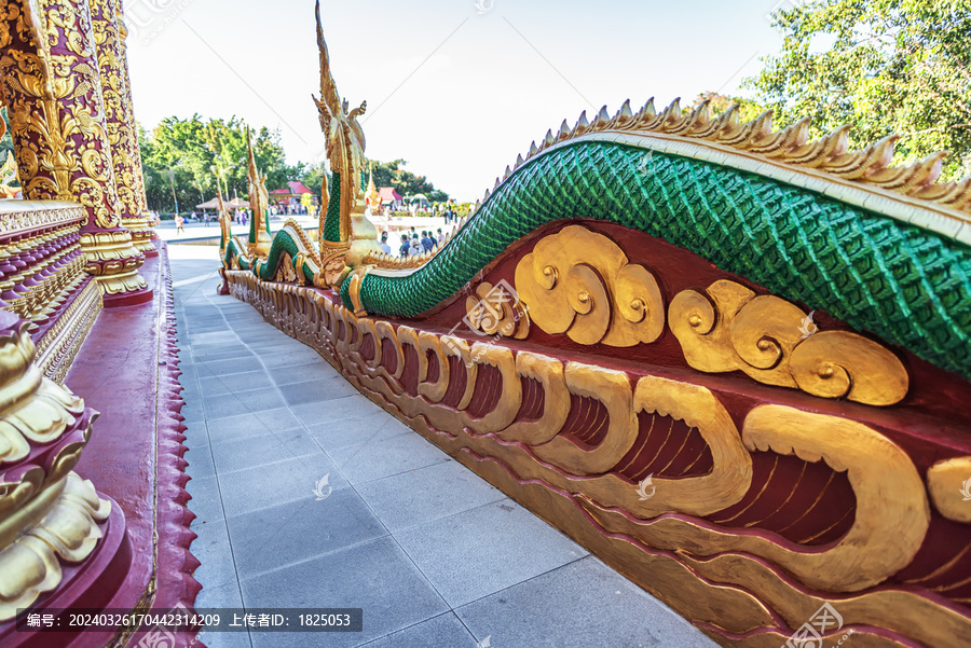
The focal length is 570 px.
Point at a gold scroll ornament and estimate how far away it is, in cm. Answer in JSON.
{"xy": [782, 346], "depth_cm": 143.2}
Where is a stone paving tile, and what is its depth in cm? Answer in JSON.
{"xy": [486, 551], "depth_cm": 188.2}
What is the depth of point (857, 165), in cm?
135.8
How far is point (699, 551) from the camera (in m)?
1.56
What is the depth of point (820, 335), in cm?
137.2
